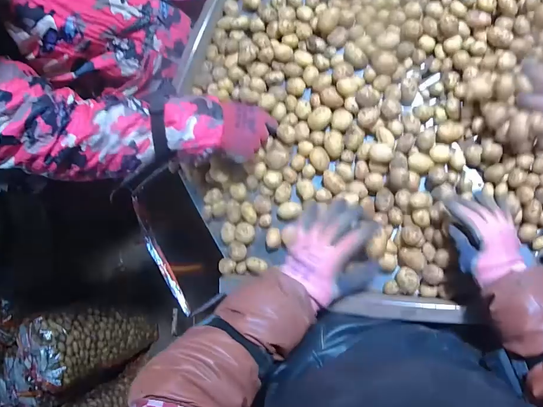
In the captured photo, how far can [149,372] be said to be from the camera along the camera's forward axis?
365 mm

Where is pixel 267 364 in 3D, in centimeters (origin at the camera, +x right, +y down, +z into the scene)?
(-1.7, 20.6, 44.3)

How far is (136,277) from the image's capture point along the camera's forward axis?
1681 millimetres

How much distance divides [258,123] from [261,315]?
11.13 inches

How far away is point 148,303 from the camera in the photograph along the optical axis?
1.72 meters

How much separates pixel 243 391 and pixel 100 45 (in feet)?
1.75

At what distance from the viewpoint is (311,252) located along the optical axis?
1.649 feet

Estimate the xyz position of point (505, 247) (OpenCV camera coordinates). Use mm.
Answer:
(291, 61, 388)

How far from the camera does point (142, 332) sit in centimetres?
148.7

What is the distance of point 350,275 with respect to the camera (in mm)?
525

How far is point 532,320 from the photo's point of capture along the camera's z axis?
0.32 meters

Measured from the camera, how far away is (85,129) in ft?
1.38

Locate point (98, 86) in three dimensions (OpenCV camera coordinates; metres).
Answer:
(-0.331, -0.197, 0.587)

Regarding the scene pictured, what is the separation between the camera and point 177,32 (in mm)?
688
